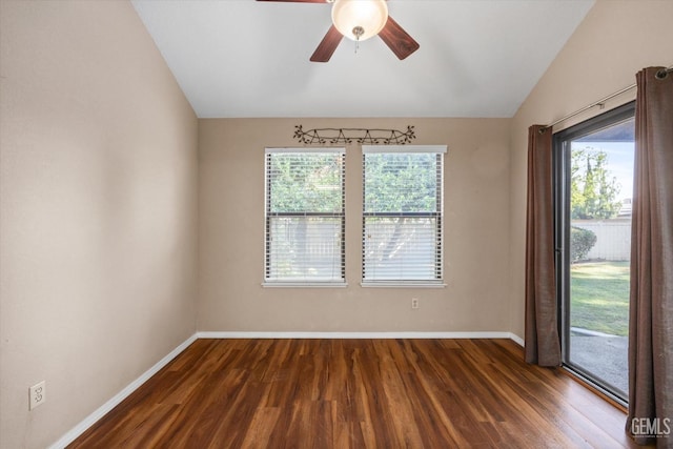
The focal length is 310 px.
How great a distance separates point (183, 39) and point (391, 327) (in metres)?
3.57

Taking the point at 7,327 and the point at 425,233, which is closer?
the point at 7,327

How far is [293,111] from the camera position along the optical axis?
11.7 ft

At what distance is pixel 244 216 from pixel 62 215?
190 centimetres

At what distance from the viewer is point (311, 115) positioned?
3.62 m

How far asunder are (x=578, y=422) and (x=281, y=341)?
8.75 ft

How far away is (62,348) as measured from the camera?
1.84 meters

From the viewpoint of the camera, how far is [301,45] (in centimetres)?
284

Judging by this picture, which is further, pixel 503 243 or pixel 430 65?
pixel 503 243

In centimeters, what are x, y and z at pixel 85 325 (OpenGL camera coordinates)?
(-161, -65, -202)

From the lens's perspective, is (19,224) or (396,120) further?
(396,120)

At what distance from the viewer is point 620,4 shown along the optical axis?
222 centimetres

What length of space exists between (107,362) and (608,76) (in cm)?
420

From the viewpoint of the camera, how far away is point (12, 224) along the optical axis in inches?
61.2

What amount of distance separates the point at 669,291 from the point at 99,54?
12.6 ft

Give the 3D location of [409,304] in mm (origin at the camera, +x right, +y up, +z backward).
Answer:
(849, -929, -3643)

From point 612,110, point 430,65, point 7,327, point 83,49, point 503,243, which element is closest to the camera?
point 7,327

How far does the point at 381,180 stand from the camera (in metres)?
3.66

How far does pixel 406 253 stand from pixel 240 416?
92.3 inches

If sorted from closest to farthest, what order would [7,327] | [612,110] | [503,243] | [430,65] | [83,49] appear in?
[7,327]
[83,49]
[612,110]
[430,65]
[503,243]

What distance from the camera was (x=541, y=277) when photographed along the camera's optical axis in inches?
113

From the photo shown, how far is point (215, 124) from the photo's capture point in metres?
3.67

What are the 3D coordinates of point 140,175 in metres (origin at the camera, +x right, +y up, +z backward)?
(-1.62, 0.41, -2.59)
